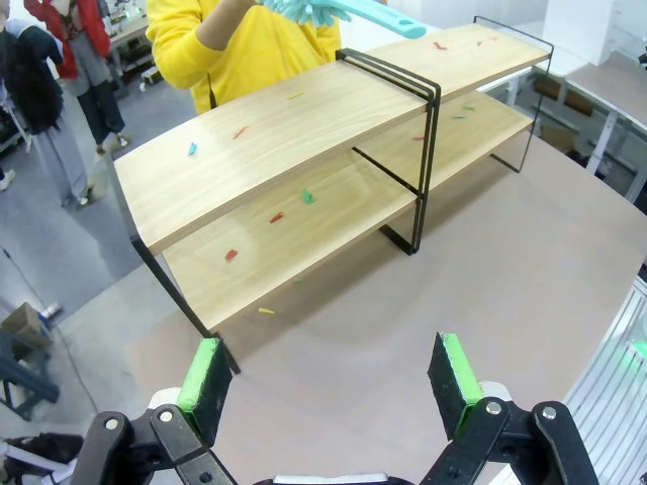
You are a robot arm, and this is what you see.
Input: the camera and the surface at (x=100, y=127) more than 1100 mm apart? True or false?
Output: true
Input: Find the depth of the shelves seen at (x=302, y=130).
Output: 427 mm
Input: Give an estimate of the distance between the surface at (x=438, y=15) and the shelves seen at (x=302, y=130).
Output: 1856 mm
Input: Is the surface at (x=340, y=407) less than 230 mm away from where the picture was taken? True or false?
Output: false
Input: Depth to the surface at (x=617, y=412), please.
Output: 564 mm
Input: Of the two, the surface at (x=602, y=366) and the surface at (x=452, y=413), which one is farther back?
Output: the surface at (x=602, y=366)
